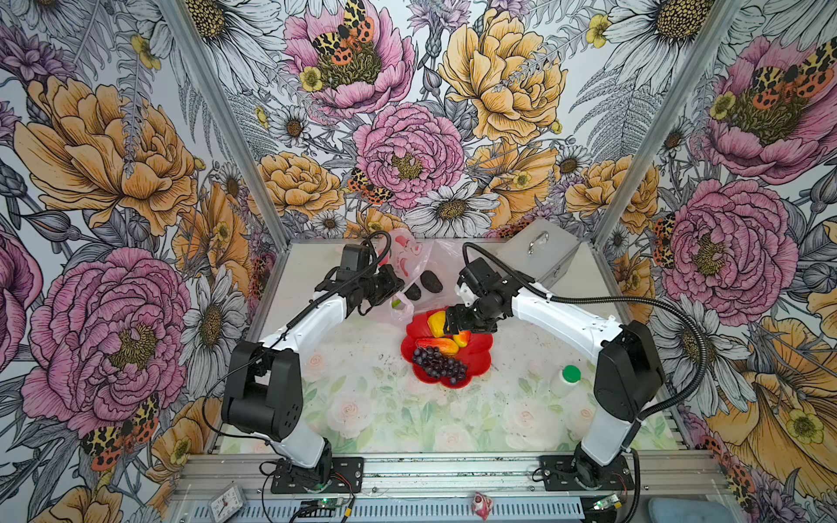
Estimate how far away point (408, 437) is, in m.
0.806
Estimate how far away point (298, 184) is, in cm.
110.7
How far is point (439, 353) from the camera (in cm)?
89.2
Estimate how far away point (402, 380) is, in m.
0.896
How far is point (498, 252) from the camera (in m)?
0.991
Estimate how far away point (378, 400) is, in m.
0.865
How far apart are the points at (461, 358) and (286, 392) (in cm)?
54.5
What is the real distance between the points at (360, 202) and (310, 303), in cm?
65.3
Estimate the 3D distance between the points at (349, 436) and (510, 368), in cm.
45.7
